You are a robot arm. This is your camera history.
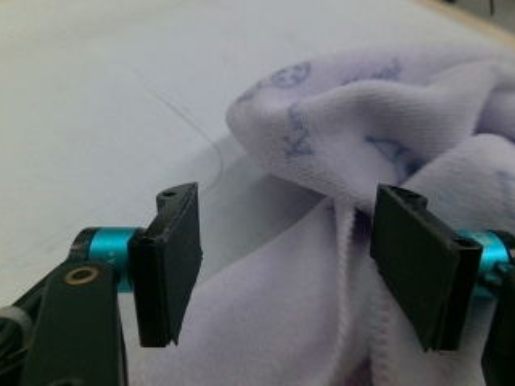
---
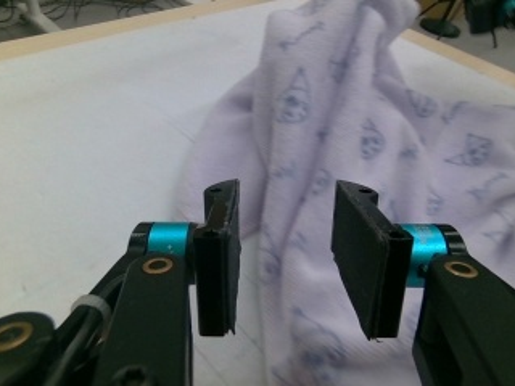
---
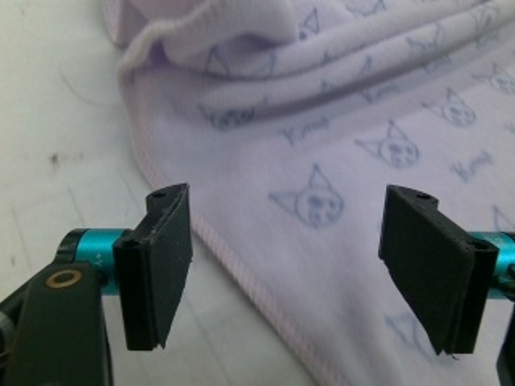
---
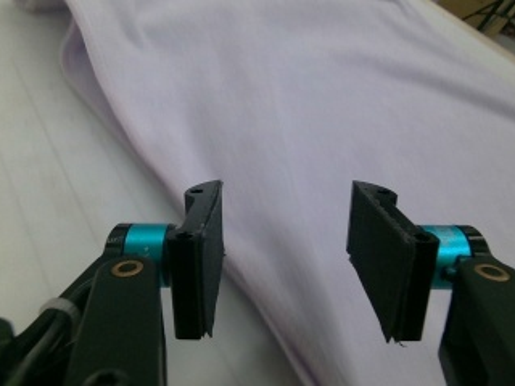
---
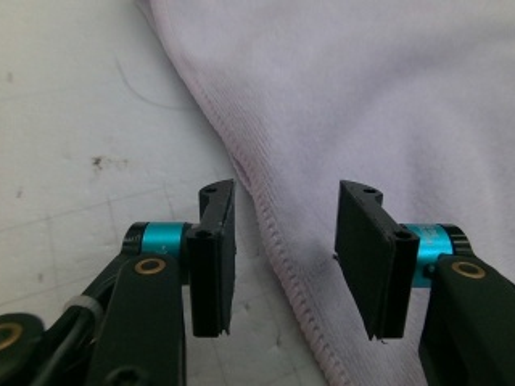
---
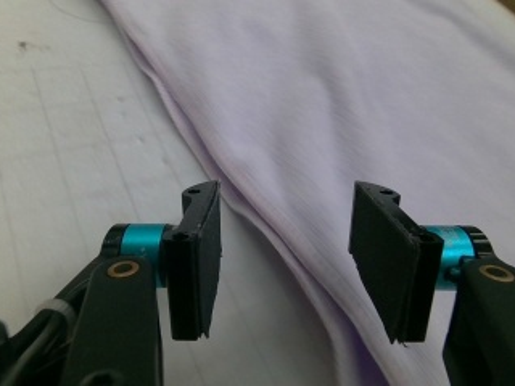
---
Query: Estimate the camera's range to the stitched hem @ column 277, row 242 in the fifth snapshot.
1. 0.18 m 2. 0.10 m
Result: 2.
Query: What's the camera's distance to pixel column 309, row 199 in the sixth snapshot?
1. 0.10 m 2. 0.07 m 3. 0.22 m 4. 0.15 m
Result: 4.
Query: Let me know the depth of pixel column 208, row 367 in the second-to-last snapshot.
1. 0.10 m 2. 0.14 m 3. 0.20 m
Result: 1.
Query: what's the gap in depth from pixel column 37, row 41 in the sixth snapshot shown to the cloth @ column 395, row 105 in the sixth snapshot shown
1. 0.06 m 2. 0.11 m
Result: 1.
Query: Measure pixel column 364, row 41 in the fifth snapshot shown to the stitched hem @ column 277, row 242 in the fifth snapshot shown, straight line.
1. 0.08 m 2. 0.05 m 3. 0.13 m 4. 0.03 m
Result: 3.
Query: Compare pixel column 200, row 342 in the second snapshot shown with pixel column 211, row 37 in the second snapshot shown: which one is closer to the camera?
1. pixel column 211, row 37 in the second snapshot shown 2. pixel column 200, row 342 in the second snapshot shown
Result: 2.
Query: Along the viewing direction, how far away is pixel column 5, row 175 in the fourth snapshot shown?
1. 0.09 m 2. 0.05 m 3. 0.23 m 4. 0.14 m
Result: 4.
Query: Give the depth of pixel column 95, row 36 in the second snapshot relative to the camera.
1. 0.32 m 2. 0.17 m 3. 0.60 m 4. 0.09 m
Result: 1.
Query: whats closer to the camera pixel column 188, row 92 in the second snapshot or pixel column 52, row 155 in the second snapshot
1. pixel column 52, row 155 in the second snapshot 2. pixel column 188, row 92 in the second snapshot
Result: 1.
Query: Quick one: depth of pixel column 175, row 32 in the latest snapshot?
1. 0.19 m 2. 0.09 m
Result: 1.
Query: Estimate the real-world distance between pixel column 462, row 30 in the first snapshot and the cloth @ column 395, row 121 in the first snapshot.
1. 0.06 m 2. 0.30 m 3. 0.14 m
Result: 2.
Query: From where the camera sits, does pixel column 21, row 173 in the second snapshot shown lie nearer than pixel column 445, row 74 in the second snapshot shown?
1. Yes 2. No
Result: 1.
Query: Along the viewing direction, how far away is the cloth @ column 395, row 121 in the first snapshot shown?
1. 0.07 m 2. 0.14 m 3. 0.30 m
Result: 2.
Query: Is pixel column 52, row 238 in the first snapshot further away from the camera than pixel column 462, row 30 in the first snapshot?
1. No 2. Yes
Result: 1.
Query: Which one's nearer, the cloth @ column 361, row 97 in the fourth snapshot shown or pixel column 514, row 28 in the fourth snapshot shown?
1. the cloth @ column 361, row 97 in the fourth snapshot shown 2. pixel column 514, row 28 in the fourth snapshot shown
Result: 1.
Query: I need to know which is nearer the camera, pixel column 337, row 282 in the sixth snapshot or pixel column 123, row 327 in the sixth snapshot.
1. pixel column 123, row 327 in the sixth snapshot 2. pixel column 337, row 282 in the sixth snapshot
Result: 1.
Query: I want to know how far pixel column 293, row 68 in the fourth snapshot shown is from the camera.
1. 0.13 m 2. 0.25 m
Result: 2.
